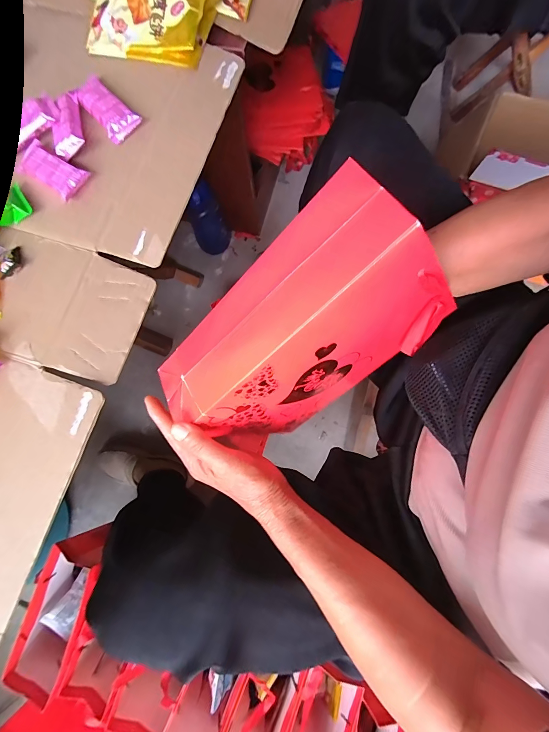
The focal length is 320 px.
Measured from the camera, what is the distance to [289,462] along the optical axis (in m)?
0.752

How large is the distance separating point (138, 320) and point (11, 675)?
0.565 m

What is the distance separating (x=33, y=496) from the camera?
12.36 inches

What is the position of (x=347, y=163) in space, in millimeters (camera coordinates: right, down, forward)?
(51, -141, 220)

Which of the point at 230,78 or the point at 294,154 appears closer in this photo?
the point at 230,78

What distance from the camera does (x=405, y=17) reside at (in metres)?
0.503

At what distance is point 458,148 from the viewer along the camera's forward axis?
0.743m

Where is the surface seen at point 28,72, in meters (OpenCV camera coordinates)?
(-0.333, -0.398, 0.429)

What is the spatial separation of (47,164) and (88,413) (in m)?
0.290

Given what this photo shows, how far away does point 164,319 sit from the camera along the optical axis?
2.807 ft

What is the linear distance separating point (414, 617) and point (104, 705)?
0.515 metres

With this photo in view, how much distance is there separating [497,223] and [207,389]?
0.909ft

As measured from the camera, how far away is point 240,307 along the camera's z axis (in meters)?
0.261

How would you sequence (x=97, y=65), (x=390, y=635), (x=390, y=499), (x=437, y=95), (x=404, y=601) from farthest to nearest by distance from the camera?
(x=437, y=95)
(x=97, y=65)
(x=390, y=499)
(x=404, y=601)
(x=390, y=635)

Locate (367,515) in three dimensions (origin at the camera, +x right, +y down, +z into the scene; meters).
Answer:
(0.102, 0.164, 0.347)

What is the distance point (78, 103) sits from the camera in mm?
388

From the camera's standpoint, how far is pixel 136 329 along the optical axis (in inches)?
14.68

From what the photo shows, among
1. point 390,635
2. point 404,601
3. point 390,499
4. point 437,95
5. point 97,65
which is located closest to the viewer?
point 390,635

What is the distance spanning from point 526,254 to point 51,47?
633 mm

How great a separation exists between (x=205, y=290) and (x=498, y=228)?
2.339 feet

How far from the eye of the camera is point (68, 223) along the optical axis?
0.371m

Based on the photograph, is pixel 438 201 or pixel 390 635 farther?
pixel 438 201
